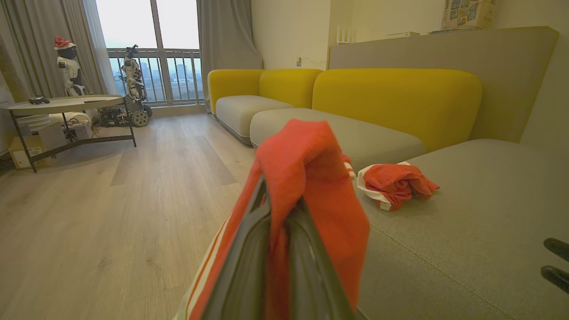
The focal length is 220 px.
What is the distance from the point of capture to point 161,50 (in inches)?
126.55

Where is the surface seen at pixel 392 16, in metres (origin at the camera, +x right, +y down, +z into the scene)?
(0.930, -1.162, 1.795)

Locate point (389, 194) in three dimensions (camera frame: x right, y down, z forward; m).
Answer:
(0.243, 0.093, 0.489)

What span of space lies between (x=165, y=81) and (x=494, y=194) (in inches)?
153.70

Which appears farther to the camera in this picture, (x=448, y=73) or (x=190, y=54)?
(x=190, y=54)

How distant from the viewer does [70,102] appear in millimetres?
1641

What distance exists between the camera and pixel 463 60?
45.14 inches

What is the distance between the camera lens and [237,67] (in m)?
3.400

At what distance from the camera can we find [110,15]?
2.830m

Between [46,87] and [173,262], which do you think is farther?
[46,87]

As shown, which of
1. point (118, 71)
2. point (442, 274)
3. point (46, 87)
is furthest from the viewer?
point (118, 71)

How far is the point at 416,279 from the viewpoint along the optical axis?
0.393m

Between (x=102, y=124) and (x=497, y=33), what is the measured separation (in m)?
3.735

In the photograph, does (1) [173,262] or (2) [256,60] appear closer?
(1) [173,262]

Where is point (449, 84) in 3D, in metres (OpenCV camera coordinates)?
(0.816, -0.337, 1.032)

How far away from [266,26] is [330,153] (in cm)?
353.7

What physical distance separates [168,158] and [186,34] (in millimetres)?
2478

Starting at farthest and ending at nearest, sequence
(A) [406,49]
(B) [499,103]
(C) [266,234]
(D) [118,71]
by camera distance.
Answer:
(D) [118,71] → (A) [406,49] → (B) [499,103] → (C) [266,234]

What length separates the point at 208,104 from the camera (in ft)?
11.474

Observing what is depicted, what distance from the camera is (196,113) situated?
349.3 centimetres

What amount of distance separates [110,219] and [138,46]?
120.52 inches

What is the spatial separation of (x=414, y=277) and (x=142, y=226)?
107.4 centimetres

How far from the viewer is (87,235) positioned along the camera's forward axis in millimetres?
920
